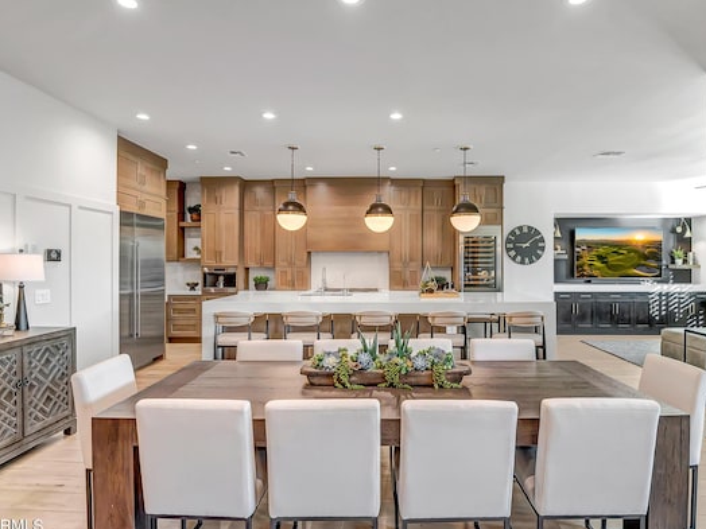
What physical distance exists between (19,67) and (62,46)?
2.21ft

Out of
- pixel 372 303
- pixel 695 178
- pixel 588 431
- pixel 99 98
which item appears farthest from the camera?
pixel 695 178

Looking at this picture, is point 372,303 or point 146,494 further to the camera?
point 372,303

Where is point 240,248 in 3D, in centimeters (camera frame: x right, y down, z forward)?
(-187, -27, 805)

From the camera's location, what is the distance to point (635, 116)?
4.54 metres

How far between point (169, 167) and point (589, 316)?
7.62m

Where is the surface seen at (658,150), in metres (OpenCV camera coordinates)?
(3.93, -1.47, 5.90)

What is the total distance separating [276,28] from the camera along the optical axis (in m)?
2.93

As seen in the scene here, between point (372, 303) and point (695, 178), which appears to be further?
point (695, 178)

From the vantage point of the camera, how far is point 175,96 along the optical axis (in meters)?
4.15

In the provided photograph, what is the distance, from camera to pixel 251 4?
266cm

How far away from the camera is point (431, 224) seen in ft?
26.2

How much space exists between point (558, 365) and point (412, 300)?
2.41 m

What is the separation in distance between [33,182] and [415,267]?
5.39m

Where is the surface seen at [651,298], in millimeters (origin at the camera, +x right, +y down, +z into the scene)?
(5472, 618, 8421)

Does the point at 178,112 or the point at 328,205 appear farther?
the point at 328,205

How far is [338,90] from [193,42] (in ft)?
4.08

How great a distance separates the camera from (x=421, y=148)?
591 centimetres

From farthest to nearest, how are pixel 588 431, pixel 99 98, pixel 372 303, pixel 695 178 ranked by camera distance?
pixel 695 178, pixel 372 303, pixel 99 98, pixel 588 431

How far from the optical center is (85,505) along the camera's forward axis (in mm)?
2794

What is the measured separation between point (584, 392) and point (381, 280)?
6057 mm

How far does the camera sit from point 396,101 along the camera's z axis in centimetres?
423

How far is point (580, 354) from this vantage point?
6788 mm
